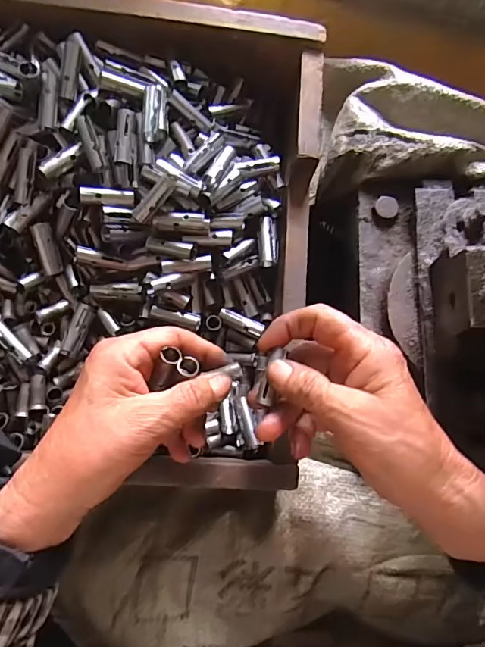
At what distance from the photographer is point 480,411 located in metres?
0.326

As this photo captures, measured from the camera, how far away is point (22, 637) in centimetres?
25.3

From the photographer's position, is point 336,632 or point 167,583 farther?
point 336,632

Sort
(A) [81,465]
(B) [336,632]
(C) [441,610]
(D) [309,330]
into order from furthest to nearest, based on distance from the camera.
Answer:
(B) [336,632] > (C) [441,610] > (D) [309,330] > (A) [81,465]

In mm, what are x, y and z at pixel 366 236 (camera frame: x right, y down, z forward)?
(100, -70, 376)

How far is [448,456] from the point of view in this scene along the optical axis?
0.238 meters

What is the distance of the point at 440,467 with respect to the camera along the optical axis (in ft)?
0.771

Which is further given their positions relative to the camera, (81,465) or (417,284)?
(417,284)

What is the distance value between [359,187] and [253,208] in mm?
98

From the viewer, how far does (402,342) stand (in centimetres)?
34.7

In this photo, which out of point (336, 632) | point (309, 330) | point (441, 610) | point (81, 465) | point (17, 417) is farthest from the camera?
point (336, 632)

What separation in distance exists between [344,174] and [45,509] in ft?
1.063

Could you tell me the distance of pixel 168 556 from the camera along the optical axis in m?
0.344

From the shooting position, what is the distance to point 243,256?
35.5 centimetres

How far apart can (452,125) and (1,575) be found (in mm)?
435

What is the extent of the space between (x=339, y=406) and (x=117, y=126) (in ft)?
0.782

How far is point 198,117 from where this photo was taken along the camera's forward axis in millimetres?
347

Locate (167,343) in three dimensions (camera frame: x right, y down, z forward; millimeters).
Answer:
(-44, 12, 272)

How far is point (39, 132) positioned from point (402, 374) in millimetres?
290

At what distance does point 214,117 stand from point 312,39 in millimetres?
91

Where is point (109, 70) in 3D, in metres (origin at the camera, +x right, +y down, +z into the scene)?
(-0.093, -0.177, 0.326)

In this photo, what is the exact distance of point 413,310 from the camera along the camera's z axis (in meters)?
0.351
